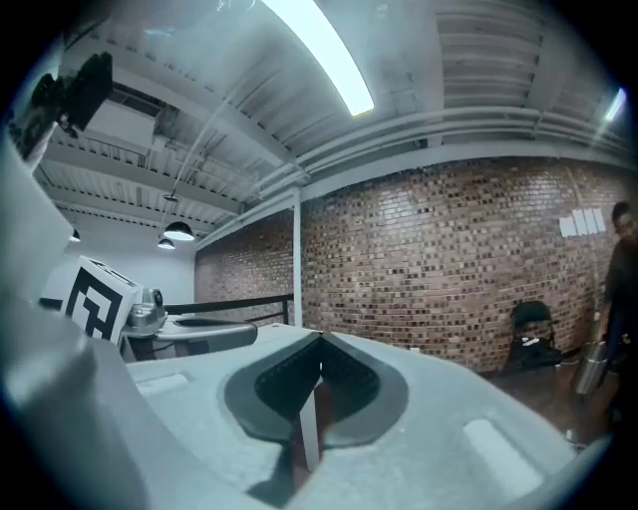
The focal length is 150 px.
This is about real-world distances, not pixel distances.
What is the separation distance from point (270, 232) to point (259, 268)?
0.677 meters

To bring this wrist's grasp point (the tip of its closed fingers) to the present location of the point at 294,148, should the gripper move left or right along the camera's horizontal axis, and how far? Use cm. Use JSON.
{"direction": "left", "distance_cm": 36.4}

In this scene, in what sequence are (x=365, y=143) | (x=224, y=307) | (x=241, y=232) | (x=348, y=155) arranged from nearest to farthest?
(x=224, y=307) < (x=365, y=143) < (x=348, y=155) < (x=241, y=232)

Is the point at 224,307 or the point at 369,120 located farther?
the point at 369,120

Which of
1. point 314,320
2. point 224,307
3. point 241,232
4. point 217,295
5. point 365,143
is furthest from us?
point 217,295

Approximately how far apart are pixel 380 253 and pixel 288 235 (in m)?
1.404

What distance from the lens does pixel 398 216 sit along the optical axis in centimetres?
151.4

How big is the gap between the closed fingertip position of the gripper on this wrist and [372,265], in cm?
160.8

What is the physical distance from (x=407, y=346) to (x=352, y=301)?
0.765 metres

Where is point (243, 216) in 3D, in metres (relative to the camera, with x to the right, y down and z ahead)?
(-1.598, -0.832, 2.878)

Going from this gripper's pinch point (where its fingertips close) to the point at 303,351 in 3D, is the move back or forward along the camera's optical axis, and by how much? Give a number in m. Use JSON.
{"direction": "back", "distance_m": 0.024}

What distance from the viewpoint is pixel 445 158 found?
4.049 feet

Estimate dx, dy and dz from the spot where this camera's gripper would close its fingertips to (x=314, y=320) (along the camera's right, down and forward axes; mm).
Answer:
(-77, 789, 1801)

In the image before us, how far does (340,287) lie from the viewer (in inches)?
69.99

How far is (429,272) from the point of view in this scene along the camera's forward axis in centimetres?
129.3

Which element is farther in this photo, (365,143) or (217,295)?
(217,295)

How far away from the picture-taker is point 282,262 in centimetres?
232.0

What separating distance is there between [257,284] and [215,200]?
74.51 inches

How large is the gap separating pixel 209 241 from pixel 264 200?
2.856 m

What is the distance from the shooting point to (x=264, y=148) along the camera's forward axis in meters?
1.486

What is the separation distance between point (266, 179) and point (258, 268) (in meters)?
1.524

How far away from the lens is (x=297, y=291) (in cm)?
191.1

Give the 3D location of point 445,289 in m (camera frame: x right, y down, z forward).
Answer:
(1.189, 0.313, 1.191)

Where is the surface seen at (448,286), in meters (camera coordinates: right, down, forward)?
(1.214, 0.284, 1.178)

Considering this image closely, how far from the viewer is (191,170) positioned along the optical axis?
1865mm

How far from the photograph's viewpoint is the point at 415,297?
133.2 centimetres
